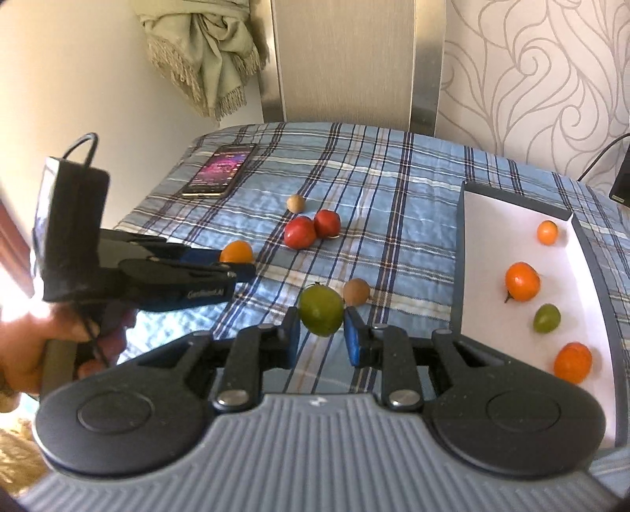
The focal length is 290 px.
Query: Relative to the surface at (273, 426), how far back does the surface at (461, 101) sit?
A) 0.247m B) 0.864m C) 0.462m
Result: C)
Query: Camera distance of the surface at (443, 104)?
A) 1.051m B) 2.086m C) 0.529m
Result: C)
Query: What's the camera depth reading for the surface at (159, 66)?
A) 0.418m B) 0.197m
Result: A)
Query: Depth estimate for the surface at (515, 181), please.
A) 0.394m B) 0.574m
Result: A)
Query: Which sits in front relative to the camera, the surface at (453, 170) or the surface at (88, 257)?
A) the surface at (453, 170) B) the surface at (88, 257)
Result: B)
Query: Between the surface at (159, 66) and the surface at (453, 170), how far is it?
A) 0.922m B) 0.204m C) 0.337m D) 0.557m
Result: D)
